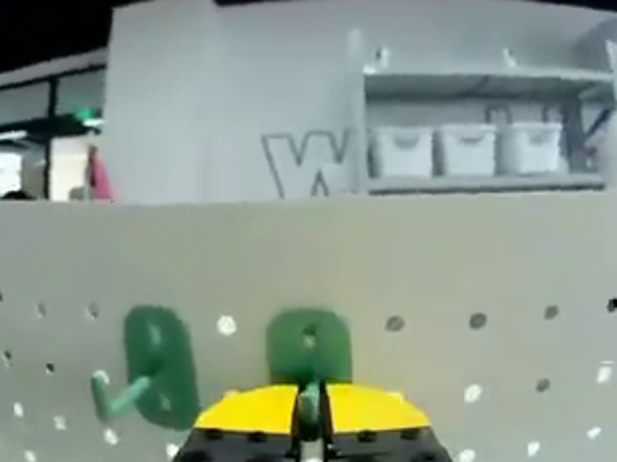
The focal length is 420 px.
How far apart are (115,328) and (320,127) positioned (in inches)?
101.75

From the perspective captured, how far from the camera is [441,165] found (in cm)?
200.6

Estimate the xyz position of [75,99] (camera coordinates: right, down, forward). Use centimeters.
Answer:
(-214.2, -115.3, 334.3)

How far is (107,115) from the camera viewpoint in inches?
101.67

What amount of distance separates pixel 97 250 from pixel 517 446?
0.529 ft

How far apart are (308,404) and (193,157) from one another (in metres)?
2.589

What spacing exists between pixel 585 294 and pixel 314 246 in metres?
0.092

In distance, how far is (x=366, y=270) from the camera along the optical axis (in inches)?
4.94

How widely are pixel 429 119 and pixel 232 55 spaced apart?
137.6 cm

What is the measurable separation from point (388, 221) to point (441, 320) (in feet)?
0.113

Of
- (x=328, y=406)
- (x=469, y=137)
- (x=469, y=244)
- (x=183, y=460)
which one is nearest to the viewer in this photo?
(x=183, y=460)

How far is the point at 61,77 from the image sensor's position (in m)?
3.346

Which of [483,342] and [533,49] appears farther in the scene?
[533,49]

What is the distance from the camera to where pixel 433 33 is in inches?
97.90

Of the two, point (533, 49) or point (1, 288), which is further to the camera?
point (533, 49)

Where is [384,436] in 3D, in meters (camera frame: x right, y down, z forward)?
(0.016, 0.043, 0.081)

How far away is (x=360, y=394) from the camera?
0.345ft

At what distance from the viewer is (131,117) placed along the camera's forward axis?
8.443ft

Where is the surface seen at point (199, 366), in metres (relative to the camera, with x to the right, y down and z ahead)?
(-0.035, 0.045, 0.132)

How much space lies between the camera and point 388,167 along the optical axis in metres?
1.991

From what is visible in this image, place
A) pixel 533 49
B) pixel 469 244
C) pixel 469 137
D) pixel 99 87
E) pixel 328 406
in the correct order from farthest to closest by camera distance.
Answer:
pixel 99 87 > pixel 533 49 > pixel 469 137 > pixel 469 244 > pixel 328 406

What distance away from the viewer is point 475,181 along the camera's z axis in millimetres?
1957

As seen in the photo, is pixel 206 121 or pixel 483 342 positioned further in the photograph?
pixel 206 121
